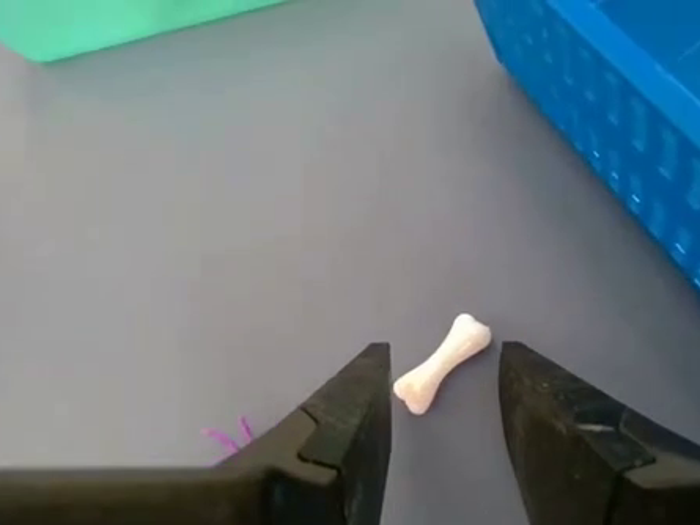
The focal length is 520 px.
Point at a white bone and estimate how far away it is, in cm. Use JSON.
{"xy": [469, 337], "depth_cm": 11.8}
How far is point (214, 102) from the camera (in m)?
0.174
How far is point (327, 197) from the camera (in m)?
0.146
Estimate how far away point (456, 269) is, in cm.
12.7
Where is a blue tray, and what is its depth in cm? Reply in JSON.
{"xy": [650, 77], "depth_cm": 7.4}
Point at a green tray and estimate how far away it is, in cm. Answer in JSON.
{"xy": [52, 30], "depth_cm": 18.7}
